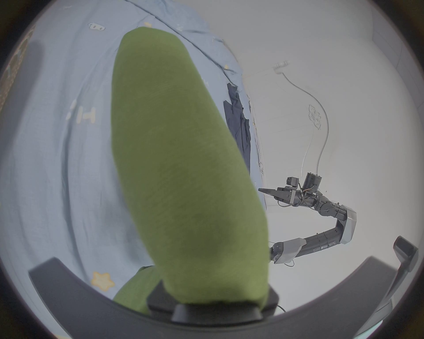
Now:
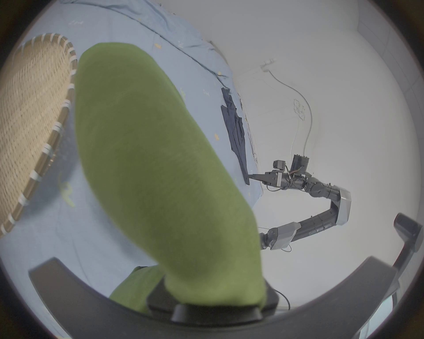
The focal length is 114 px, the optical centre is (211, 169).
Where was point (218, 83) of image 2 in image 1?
[224, 77]
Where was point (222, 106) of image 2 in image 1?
[225, 101]
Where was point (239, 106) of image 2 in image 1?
[247, 107]
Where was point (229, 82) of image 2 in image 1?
[237, 79]
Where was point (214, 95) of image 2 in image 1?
[217, 89]
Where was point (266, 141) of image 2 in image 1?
[275, 150]
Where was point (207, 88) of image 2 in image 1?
[208, 78]
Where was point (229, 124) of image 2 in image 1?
[232, 124]
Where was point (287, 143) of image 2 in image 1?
[299, 153]
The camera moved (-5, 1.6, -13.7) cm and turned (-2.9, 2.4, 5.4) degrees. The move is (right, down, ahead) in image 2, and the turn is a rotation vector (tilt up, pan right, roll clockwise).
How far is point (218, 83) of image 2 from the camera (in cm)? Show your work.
Same point in image 1: (224, 77)
Lens distortion: too large to triangulate
Depth by eye ≈ 70.2 cm
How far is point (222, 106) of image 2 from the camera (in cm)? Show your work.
Same point in image 1: (225, 101)
Lens distortion: too large to triangulate
Depth by eye ≈ 64.0 cm
